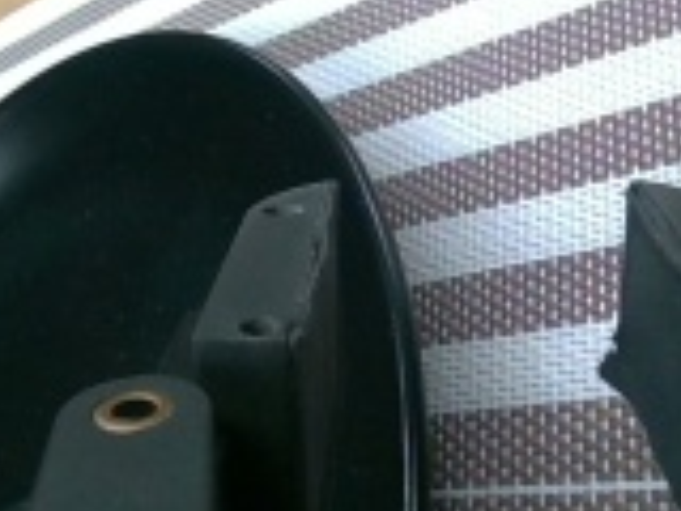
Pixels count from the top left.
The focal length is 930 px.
Depth-wise, the spot at (678, 393) or the plate near (61, 249): which comes first?
The spot at (678, 393)
Camera distance of the spot at (274, 10)? Give it in cm.
21.7 cm
How far from the camera would you say the spot at (202, 163) is? Give it in cm.
19.3 cm
What's the depth to the spot at (470, 270)? Give it in cm.
15.3 cm
Please report the distance between the lens and the spot at (189, 244). Give it in cm.
19.1 cm
Is the spot at (568, 483) more distant from the camera than 30 cm?
No
Give the depth of the spot at (508, 223) relative to the camera. Give it in cm.
15.1 cm
What's the straight distance from the spot at (470, 270) over to the plate near (61, 249)? Give it in cm.
10.9 cm
